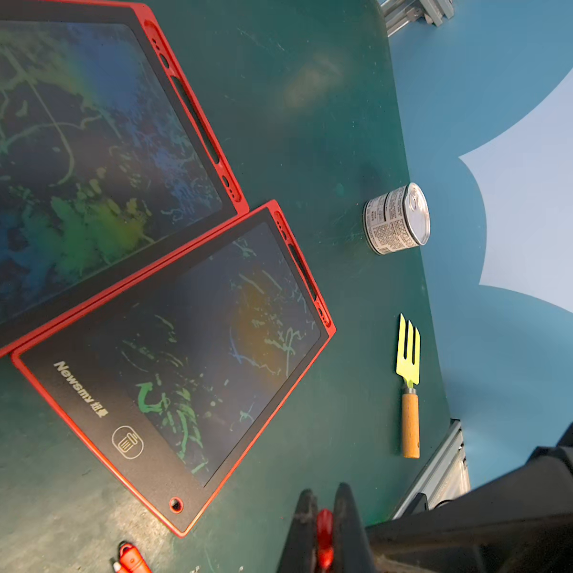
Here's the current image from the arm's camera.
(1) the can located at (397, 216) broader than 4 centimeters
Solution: yes
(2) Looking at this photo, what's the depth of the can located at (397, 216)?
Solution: 38.4 centimeters
